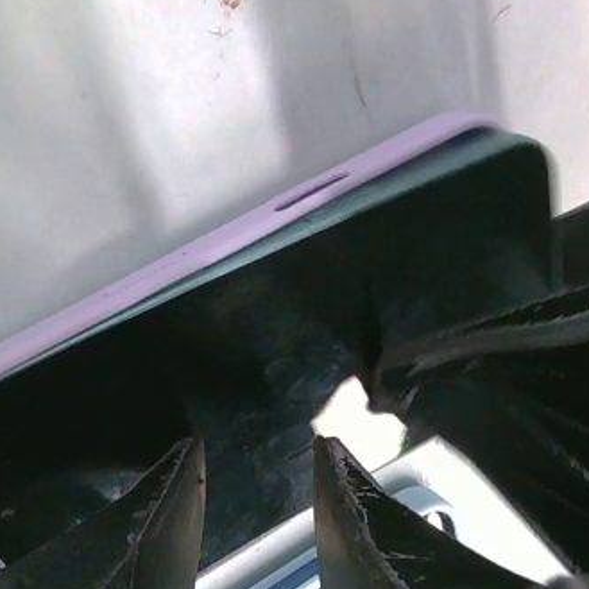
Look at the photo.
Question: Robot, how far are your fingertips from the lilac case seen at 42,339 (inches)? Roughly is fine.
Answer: 2 in.

